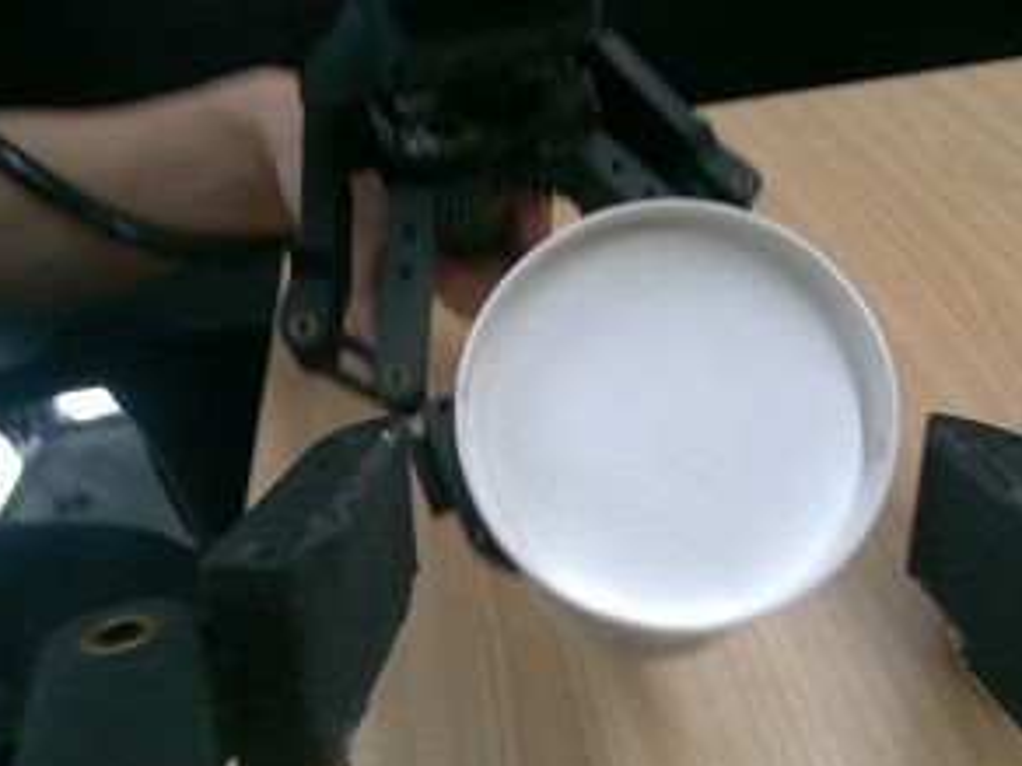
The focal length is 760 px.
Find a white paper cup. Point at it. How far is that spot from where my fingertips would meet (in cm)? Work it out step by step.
Where the fingertips would meet: pixel (657, 463), depth ≈ 11.2 cm
White paper cup: pixel (677, 393), depth ≈ 10.3 cm
Ahead = object depth − fingertip depth = 10.3 − 11.2 = -0.9 cm
Right of the fingertips ≈ 0.2 cm
Down from the fingertips ≈ -1.0 cm
Distance = √(ahead² + right² + down²) = √((-0.9)² + 0.2² + (-1.0)²) = 1.4 cm
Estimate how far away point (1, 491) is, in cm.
117.1
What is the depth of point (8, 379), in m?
0.410
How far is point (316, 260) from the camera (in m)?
0.164
